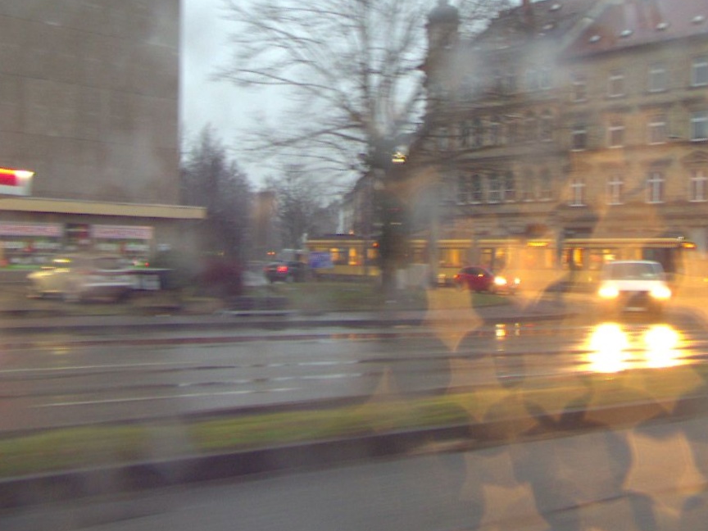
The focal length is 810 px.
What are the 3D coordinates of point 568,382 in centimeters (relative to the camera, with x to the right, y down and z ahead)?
(205, 109, 825)

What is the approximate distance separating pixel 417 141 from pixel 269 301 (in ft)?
35.0

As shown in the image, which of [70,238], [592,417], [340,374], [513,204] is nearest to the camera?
[592,417]

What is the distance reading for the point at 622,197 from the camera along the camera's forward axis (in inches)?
2296

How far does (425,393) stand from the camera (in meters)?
7.49

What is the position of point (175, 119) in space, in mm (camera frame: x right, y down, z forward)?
(-10142, -8027, 44910)

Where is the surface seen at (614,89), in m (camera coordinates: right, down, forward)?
(17.68, -11.69, 58.70)

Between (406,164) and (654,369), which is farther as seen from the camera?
(406,164)

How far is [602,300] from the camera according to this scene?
28.3 metres

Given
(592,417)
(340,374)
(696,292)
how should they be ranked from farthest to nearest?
1. (696,292)
2. (340,374)
3. (592,417)

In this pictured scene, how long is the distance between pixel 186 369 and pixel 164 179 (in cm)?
3559

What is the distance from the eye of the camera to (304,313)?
2407 cm

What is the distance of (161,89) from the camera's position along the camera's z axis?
4433cm

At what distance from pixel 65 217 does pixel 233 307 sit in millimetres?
21095

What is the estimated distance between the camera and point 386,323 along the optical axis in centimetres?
2844

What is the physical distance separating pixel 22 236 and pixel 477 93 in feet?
79.9

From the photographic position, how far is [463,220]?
217 ft

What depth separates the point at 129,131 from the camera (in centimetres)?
4281

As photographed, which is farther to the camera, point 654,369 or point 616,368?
point 616,368

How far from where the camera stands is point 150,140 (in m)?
43.8

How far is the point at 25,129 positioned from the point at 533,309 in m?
26.1

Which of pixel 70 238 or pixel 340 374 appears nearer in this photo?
pixel 340 374

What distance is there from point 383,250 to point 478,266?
18.5 meters
